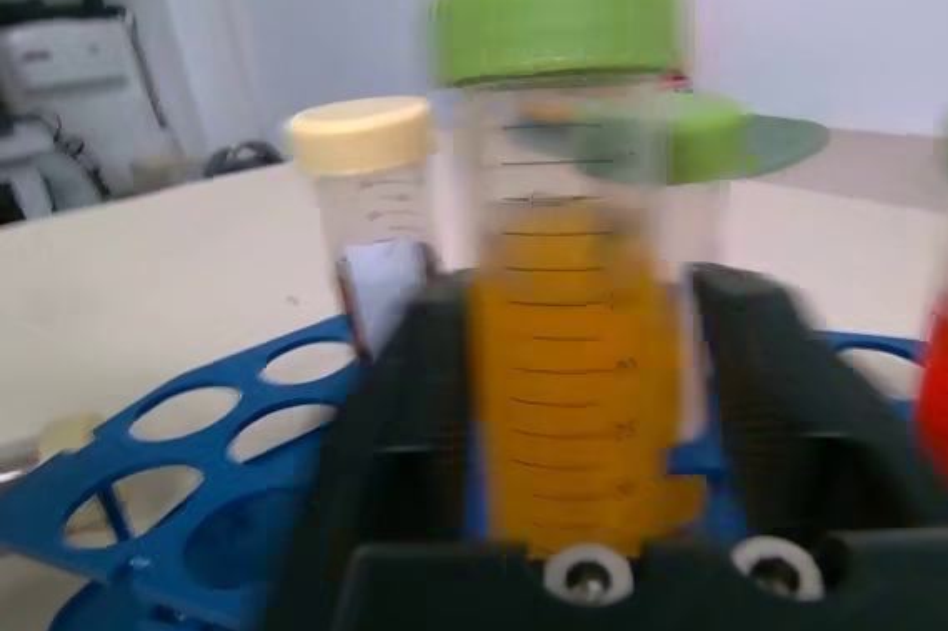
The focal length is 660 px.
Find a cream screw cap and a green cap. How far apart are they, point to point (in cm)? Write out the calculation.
Cream screw cap: at (360, 137), depth ≈ 14.0 cm
Green cap: at (550, 17), depth ≈ 7.7 cm
Gap across the image ≈ 3.8 cm
Depth gap = 14.0 − 7.7 = 6.3 cm
Total distance = √(gap across the image² + depth gap²) = √(3.8² + 6.3²) = 7.4 cm
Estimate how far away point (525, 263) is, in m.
0.095
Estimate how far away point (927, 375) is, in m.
0.139
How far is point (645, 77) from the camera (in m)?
0.085
